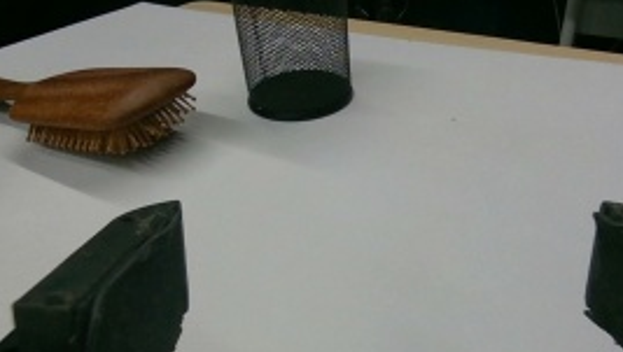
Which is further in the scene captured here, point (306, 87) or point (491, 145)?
point (306, 87)

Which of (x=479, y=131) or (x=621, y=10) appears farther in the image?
(x=621, y=10)

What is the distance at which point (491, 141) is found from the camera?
12.95 inches

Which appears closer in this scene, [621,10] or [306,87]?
[306,87]

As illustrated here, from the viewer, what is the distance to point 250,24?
1.143ft

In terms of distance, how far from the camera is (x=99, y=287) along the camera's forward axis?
66 mm

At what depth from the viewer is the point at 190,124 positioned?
39.0 centimetres

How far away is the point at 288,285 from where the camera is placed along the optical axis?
9.35 inches

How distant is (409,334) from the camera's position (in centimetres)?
20.7

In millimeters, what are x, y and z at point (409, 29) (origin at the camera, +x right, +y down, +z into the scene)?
(110, -164, 567)

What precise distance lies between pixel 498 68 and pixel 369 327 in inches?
11.64

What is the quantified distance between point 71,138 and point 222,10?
41.1cm

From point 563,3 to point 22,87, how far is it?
5.693 feet

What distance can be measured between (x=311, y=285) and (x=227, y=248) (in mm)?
53

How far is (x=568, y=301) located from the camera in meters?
0.21

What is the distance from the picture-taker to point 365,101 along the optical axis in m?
0.40

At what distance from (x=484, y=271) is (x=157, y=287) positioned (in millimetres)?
186

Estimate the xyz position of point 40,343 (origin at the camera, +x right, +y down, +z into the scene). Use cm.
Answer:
(-3.3, 2.0, 6.3)

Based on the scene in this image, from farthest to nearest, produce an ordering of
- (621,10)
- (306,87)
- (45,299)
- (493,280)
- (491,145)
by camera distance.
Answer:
(621,10)
(306,87)
(491,145)
(493,280)
(45,299)

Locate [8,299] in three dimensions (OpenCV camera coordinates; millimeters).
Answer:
(-145, 60, 249)

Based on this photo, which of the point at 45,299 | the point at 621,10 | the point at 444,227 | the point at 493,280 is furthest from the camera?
the point at 621,10

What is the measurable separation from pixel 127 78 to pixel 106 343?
0.981 feet

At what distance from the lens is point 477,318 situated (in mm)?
210
